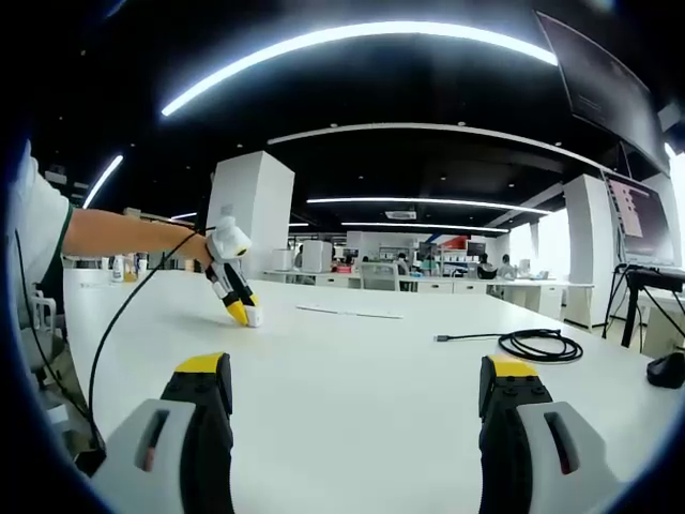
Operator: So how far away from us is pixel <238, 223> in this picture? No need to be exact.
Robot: around 307cm
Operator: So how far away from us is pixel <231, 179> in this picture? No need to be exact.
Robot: around 317cm
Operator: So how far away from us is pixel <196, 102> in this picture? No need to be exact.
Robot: around 184cm
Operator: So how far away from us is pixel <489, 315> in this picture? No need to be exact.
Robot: around 56cm
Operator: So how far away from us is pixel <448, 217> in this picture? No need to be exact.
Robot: around 547cm
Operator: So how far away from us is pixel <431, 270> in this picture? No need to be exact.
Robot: around 534cm
